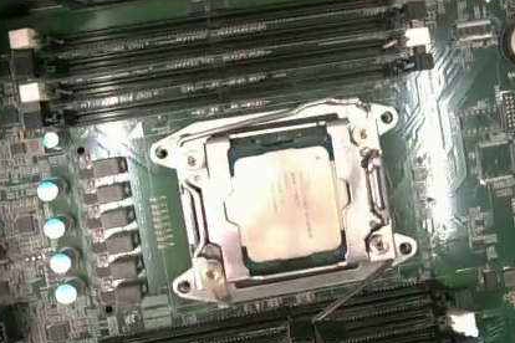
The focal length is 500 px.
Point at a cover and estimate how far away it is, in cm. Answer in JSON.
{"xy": [367, 187], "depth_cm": 20.3}
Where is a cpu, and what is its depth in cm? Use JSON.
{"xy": [285, 208], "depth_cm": 19.9}
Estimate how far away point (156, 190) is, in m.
0.202
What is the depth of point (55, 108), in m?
0.187
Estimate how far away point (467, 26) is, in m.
0.211
